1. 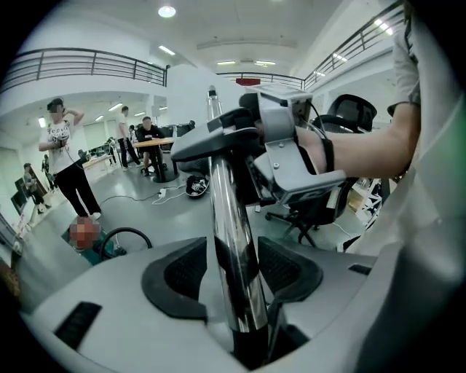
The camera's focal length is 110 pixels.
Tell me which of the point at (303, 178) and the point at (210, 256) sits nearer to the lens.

the point at (303, 178)

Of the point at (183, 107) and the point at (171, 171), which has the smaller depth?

the point at (171, 171)

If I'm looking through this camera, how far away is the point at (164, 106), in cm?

367 centimetres

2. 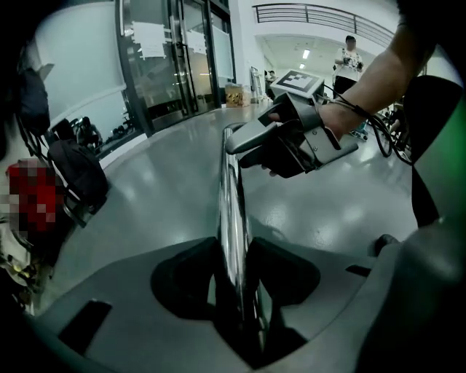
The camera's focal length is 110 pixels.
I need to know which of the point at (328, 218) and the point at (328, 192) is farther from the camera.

the point at (328, 192)

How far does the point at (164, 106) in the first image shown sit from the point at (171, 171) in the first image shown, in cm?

364 centimetres

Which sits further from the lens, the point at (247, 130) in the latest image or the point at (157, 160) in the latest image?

the point at (157, 160) in the latest image

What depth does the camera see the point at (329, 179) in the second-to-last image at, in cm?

9 centimetres

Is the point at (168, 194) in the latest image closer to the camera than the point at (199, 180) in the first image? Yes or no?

yes

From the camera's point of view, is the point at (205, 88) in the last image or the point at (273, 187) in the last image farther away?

the point at (205, 88) in the last image

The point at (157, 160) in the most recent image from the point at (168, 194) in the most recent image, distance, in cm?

38 centimetres

